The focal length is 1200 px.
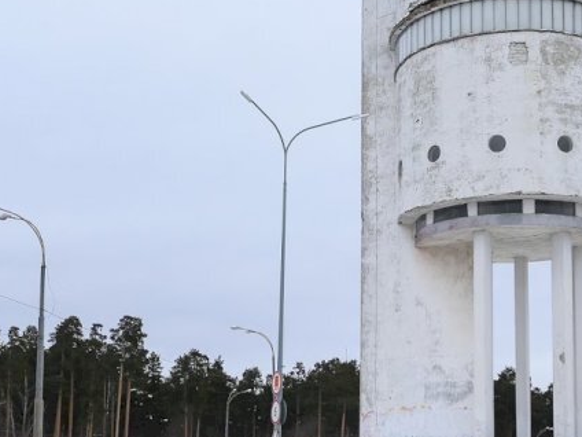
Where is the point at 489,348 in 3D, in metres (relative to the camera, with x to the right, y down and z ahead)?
(8.85, 5.79, 53.23)

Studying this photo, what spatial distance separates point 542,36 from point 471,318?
46.1 ft

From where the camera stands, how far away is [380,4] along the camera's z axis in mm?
63226

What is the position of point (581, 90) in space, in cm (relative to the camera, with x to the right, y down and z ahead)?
(1295, -573, 5323)

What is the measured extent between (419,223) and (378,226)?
3.50 m

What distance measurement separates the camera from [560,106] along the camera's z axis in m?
52.6

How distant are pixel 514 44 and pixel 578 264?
10975mm

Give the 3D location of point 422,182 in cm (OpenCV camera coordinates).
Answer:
(603, -168, 5513)

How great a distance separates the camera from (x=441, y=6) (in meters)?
56.0

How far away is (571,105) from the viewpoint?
52.8 meters

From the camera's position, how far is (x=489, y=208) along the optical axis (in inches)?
2094

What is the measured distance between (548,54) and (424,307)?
13.7 metres

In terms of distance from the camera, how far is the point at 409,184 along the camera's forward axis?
2208 inches

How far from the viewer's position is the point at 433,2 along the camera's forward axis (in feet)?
186

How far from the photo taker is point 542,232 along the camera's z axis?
53464 millimetres

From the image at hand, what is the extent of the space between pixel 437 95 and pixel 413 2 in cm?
586

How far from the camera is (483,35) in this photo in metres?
54.4

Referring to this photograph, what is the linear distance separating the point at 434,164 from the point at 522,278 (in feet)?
29.5
